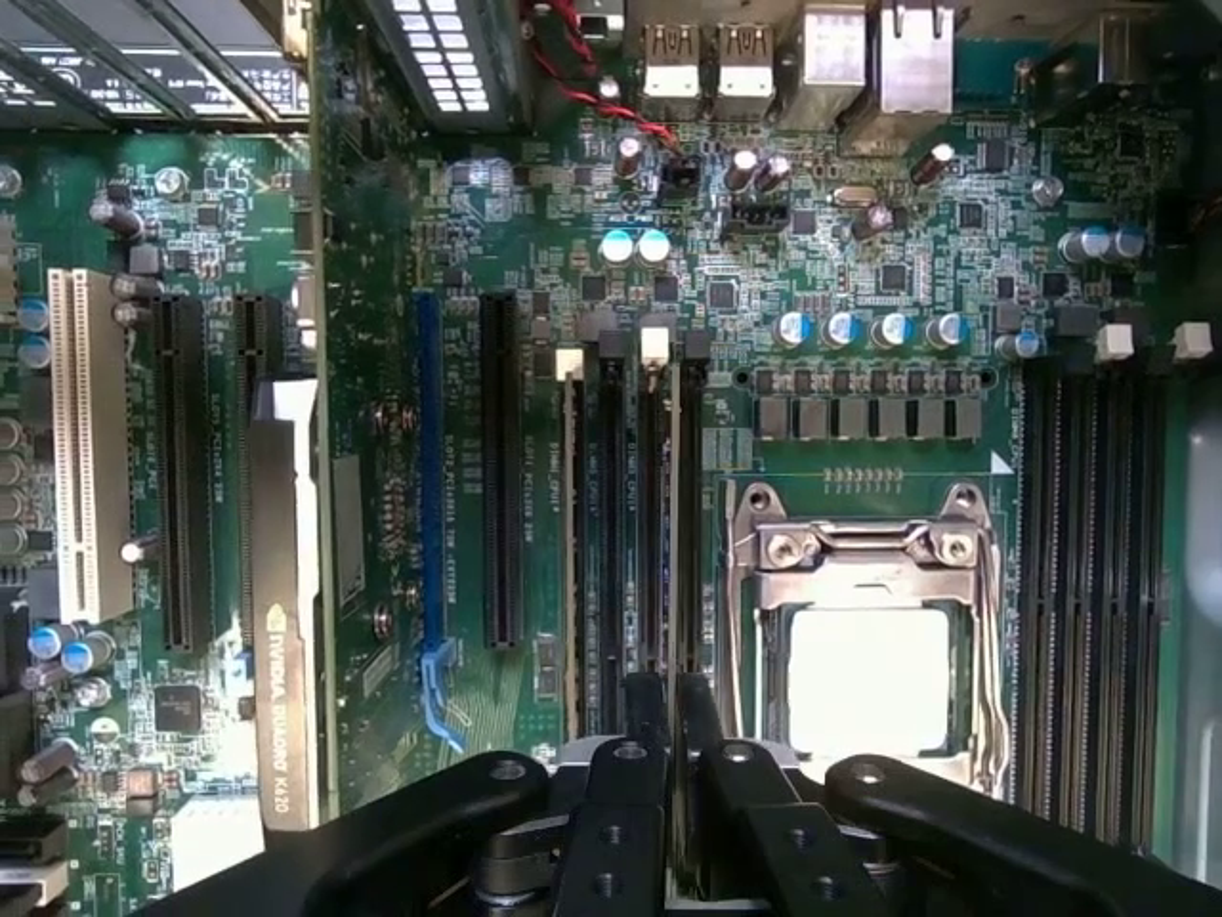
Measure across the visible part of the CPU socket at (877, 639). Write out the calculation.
True span ≈ 7.2 cm
Edge pixels: (730, 639), (999, 639)
Span in pixels = 999 - 730 = 269 px
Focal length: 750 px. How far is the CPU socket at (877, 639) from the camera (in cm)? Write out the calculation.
Depth = focal length * true span / span in pixels = 750 * 7.2 / 269 = 20.1 cm
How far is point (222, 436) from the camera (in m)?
0.19
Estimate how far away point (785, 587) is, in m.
0.20
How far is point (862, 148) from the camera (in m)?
0.19
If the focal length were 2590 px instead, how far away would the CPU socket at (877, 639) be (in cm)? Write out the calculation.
Depth = focal length * true span / span in pixels = 2590 * 7.2 / 269 = 69.3 cm
